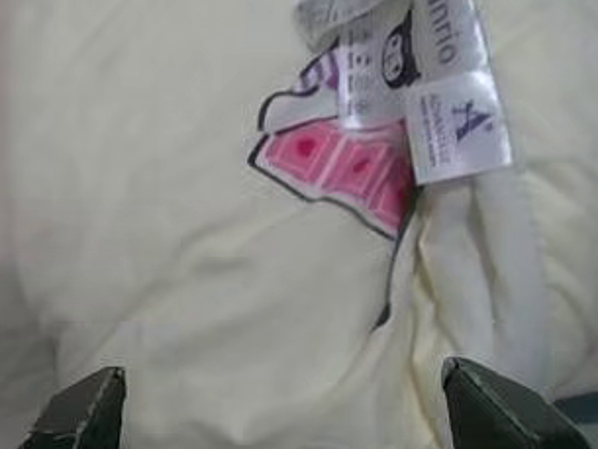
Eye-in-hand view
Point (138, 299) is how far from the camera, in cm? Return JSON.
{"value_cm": 34.0}
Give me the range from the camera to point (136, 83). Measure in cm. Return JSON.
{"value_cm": 36.4}
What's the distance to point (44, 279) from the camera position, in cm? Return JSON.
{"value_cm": 35.1}
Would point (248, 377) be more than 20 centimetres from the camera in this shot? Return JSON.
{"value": true}
